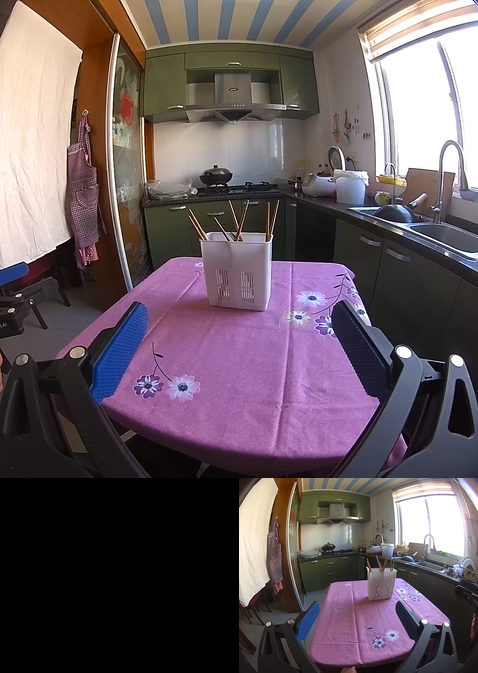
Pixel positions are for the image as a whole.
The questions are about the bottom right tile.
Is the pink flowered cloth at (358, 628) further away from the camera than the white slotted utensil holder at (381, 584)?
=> no
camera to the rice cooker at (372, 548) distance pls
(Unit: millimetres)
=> It's roughly 1697 millimetres from the lens.
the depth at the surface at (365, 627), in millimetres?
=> I'd say 306 millimetres.
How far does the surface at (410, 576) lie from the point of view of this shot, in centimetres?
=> That's 92.1 centimetres.
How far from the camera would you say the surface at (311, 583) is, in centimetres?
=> Roughly 177.8 centimetres.
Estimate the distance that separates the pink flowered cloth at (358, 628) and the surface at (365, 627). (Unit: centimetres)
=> It comes to 2.6 centimetres.
